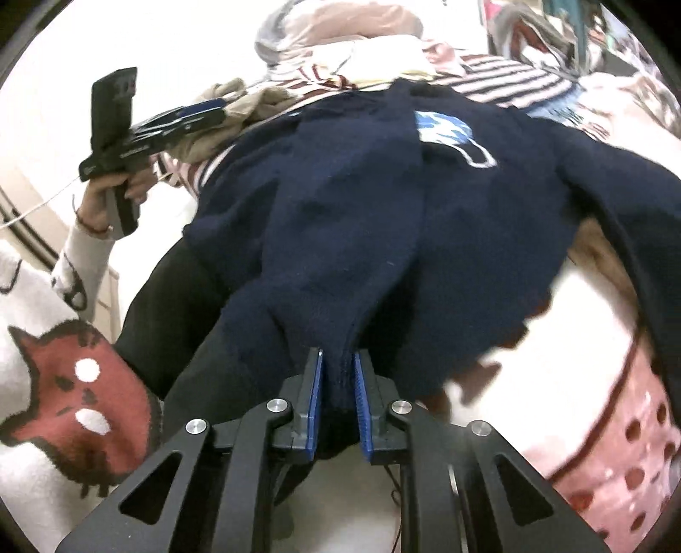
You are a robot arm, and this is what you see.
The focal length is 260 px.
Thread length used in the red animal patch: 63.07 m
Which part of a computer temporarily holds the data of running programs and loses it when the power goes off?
RAM

From the camera's point of view, is point 272,420 or the navy sweater @ 361,203 farther away?
the navy sweater @ 361,203

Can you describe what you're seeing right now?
A dark navy garment is spread over a bed piled with clothes and bedding, with my gripper jaws in front of it and a person at the left holding another gripper device.

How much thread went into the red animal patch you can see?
63.07 m

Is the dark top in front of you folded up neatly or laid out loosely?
It is laid out loosely.

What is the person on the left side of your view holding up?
A black handheld gripper

Let me know whether point 493,415 is farther from the camera than 200 mm.
nope

